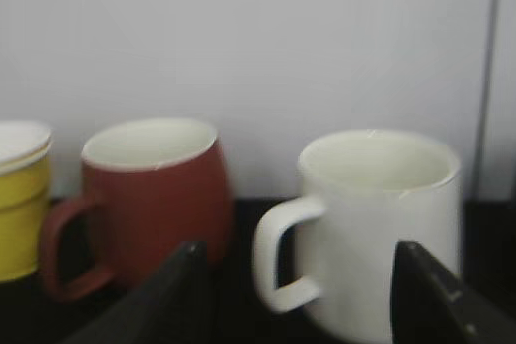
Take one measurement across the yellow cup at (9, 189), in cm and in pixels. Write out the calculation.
Actual size ≈ 10.6 cm
Edge pixels: (9, 121), (9, 281)
Apparent size = 281 − 121 = 160 px
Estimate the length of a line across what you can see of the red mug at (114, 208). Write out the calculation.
Actual size ≈ 10.6 cm
Edge pixels: (43, 224), (227, 183)
Apparent size = √((227 − 43)² + (224 − 183)²) = 189 px
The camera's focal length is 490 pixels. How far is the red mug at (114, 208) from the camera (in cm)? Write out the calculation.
Distance = focal length × actual size ÷ apparent size = 490 × 10.6 ÷ 189 = 27.5 cm
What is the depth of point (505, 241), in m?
0.317
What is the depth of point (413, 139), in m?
0.279
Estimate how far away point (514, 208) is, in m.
0.289
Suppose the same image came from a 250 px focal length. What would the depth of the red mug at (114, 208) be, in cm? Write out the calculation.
Distance = focal length × actual size ÷ apparent size = 250 × 10.6 ÷ 189 = 14.0 cm
